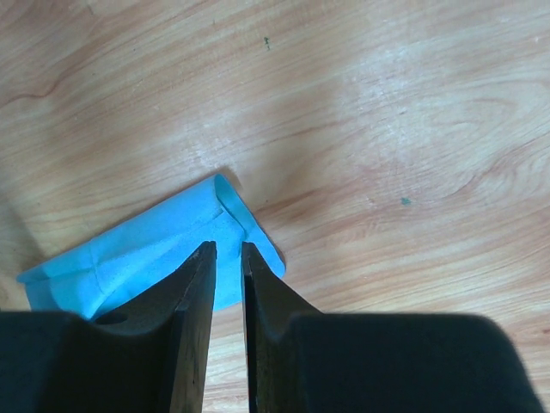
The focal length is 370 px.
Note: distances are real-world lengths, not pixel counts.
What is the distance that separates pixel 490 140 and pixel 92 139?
0.160 m

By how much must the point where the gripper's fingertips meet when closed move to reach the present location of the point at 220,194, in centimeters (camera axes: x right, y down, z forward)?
(-0.4, -2.4, 1.0)

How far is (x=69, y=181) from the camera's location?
166 mm

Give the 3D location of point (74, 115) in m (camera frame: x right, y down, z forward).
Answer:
(-0.087, -0.040, 0.153)

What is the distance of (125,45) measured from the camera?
0.455ft

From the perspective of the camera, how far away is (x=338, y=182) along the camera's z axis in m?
0.153

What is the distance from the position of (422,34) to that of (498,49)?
2.5 centimetres

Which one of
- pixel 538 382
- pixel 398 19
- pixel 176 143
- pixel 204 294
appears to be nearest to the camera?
pixel 204 294

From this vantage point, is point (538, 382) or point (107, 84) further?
point (538, 382)

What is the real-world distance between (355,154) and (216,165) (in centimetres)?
5.6

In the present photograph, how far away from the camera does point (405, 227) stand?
0.517ft

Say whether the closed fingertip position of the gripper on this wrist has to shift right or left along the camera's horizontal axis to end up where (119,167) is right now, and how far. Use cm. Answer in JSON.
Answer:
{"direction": "left", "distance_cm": 5.1}

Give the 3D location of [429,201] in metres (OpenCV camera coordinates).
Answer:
(0.061, -0.002, 0.152)

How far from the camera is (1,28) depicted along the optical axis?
5.54 inches

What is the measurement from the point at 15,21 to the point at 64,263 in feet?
0.370

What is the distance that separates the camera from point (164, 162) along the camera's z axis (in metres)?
0.157

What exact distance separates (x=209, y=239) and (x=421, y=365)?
5.56 inches

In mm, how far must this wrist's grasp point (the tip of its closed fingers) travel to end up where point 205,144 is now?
45

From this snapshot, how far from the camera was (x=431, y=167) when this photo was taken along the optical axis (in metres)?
0.146

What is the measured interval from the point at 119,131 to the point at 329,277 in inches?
4.48

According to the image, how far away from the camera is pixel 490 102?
135 mm

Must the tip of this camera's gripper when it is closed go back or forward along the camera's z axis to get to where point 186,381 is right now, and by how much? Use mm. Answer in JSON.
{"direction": "back", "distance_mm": 71}

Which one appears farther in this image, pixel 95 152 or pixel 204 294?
pixel 95 152

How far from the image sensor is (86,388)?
0.119 feet

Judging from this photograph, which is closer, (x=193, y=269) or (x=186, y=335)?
(x=186, y=335)

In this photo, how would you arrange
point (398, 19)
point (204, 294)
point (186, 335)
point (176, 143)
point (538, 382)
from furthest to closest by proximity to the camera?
point (538, 382) > point (176, 143) > point (398, 19) > point (204, 294) > point (186, 335)

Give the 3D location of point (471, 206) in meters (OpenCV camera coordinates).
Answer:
(0.077, 0.000, 0.151)
